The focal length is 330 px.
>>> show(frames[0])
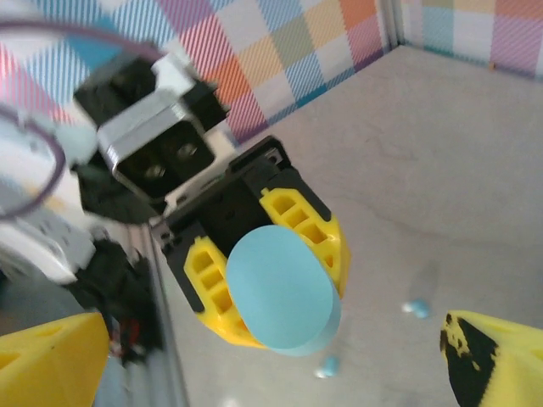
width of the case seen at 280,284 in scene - 0.040 metres
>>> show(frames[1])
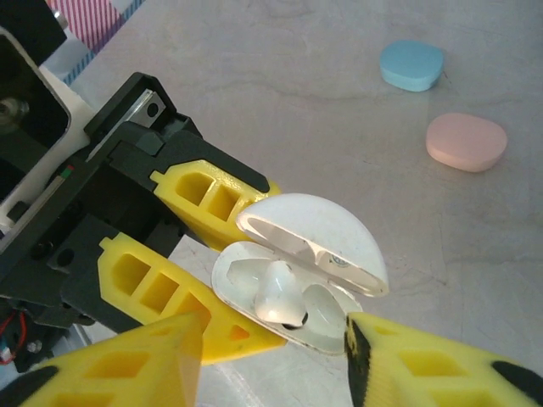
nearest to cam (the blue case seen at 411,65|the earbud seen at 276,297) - the earbud
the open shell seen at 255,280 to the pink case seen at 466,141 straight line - 0.247 metres
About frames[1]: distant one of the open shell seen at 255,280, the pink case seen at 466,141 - the pink case
